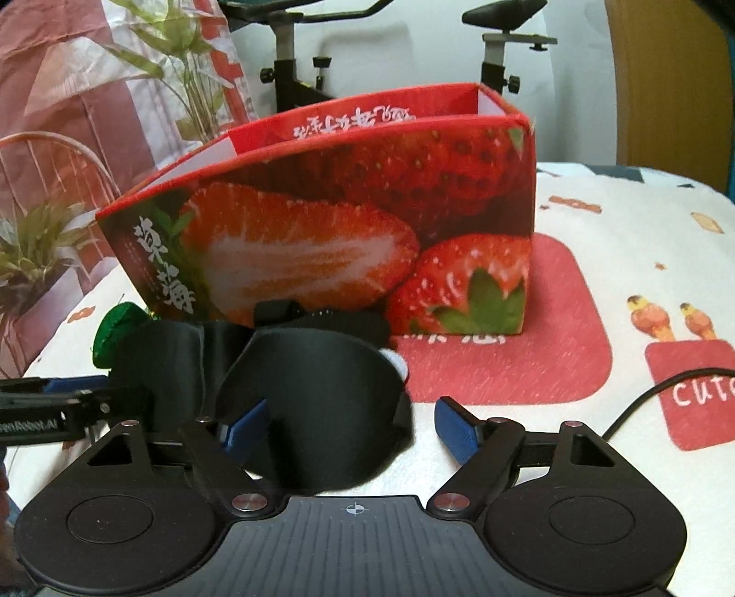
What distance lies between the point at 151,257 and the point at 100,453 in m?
0.201

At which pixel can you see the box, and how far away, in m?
(345, 230), 0.173 m

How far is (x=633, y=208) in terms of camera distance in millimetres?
264

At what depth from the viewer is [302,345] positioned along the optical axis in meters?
0.166

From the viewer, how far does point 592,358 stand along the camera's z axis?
0.538 ft

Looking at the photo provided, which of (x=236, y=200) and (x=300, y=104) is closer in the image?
(x=236, y=200)

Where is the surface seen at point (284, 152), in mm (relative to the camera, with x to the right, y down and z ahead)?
(-32, -81, 149)

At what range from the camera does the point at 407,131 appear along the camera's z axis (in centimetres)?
12.9

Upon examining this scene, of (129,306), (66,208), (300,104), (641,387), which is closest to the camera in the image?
(641,387)

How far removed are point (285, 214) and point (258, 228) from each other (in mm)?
21

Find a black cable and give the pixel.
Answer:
[649, 392]

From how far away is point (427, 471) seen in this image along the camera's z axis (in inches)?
5.82

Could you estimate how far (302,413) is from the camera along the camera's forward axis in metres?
0.161

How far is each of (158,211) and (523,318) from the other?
9.41 inches

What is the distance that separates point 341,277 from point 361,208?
0.152 feet

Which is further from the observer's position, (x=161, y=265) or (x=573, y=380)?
(x=161, y=265)

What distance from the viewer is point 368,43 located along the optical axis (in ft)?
2.914

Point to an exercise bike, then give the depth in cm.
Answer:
(285,82), 81.2 cm

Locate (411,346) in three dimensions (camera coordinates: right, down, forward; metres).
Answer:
(0.037, 0.015, 0.210)

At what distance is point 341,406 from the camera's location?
16.1cm
